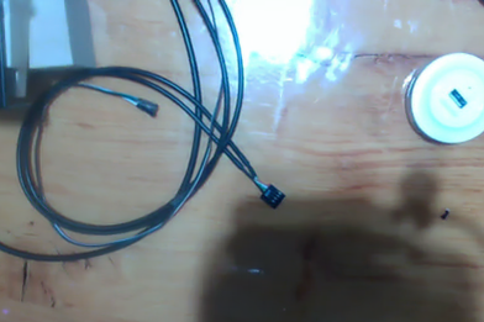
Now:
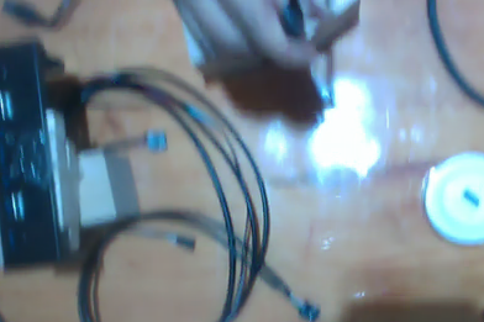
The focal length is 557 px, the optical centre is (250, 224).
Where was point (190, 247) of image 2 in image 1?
[152, 112]
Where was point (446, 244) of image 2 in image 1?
[421, 142]
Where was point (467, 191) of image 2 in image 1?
[455, 92]
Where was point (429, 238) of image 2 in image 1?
[404, 135]
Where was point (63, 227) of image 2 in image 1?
[10, 68]
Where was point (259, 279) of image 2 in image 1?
[224, 157]
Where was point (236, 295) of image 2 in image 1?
[197, 171]
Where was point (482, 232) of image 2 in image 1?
[461, 134]
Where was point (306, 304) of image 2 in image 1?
[270, 189]
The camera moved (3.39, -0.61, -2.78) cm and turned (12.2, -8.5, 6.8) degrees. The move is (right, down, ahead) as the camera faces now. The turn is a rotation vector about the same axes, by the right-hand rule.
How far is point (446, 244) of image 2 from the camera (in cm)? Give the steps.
Same point in image 1: (421, 142)
Lens distortion: small
Without the rotation = (421, 142) rotated by (-12.2, 8.5, -6.8) degrees = (509, 234)
Disparity in x = 509 − 446 = 63 px
Pixels from centre = 509 − 250 = 259 px
Depth = (focal length × move right − pixels from centre × move ahead) / disparity = (557 × 3.39 − 259 × (-2.78)) / 63 = (1888.23 − (-720.02)) / 63 = 2608.25 / 63 = 41.4 cm
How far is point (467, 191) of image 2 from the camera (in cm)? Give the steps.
Same point in image 1: (455, 92)
Lens distortion: small
Without the rotation = (455, 92) rotated by (-12.2, 8.5, -6.8) degrees = (535, 179)
Disparity in x = 535 − 467 = 68 px
Pixels from centre = 535 − 250 = 285 px
Depth = (focal length × move right − pixels from centre × move ahead) / disparity = (557 × 3.39 − 285 × (-2.78)) / 68 = (1888.23 − (-792.3)) / 68 = 2680.53 / 68 = 39.4 cm
